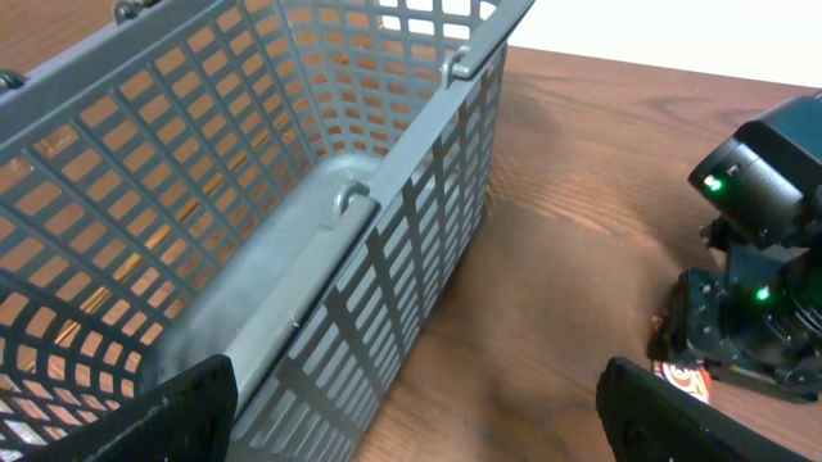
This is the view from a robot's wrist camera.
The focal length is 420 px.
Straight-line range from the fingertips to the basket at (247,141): 40.0 centimeters.
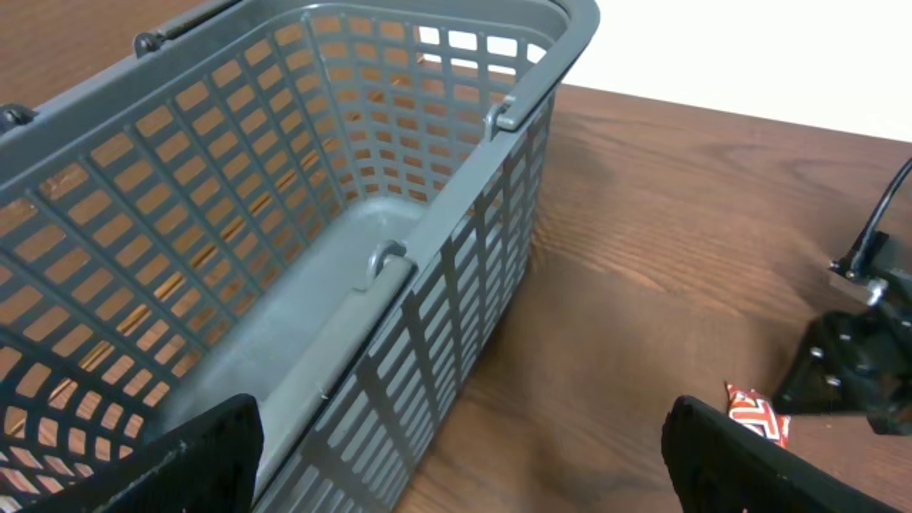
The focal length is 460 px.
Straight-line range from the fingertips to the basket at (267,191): 40.1 centimeters.
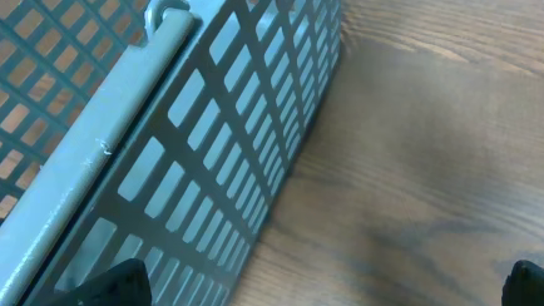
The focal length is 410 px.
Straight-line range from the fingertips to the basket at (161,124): 8.1 centimeters.
